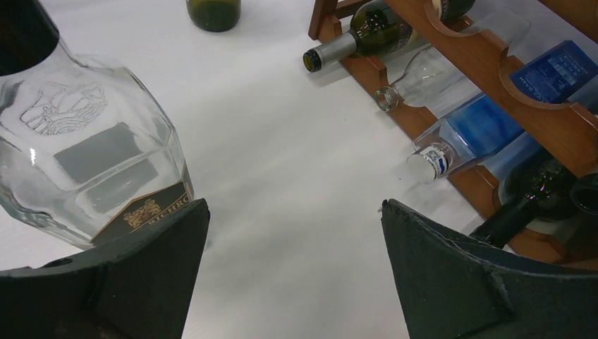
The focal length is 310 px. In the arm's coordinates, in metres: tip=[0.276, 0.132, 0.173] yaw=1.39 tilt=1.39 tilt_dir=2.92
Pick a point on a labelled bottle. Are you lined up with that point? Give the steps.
Labelled bottle: at (478, 128)
Where the gripper would land if lowered vertically: (264, 269)
Error right in the picture ≈ 0.194 m
Error up in the picture ≈ 0.121 m
Picture right, in the arm's axes = (cos(yaw), sin(yaw)) = (cos(1.39), sin(1.39)) = (0.180, 0.984)
Picture up, in the arm's axes = (-sin(yaw), cos(yaw)) = (-0.984, 0.180)
Move = error right · picture right + error up · picture up = 0.194 · (0.180, 0.984) + 0.121 · (-0.984, 0.180) = (-0.084, 0.213) m
Goal = tip + move = (0.276, 0.132) + (-0.084, 0.213) = (0.192, 0.345) m
Distance to move = √((-0.084)² + 0.213²) = 0.229 m
Lined up (within 0.02 m)? 0.229 ≥ 0.02, so no
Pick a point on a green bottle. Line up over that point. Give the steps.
Green bottle: at (206, 18)
Where the gripper would land if lowered vertically: (264, 269)
Error right in the picture ≈ -0.096 m
Error up in the picture ≈ 0.316 m
Picture right, in the arm's axes = (cos(yaw), sin(yaw)) = (cos(1.39), sin(1.39)) = (0.180, 0.984)
Picture up, in the arm's axes = (-sin(yaw), cos(yaw)) = (-0.984, 0.180)
Move = error right · picture right + error up · picture up = -0.096 · (0.180, 0.984) + 0.316 · (-0.984, 0.180) = (-0.328, -0.038) m
Goal = tip + move = (0.276, 0.132) + (-0.328, -0.038) = (-0.052, 0.094) m
Distance to move = √((-0.328)² + (-0.038)²) = 0.330 m
Lined up to begin with (within 0.02 m)? 0.330 ≥ 0.02, so no
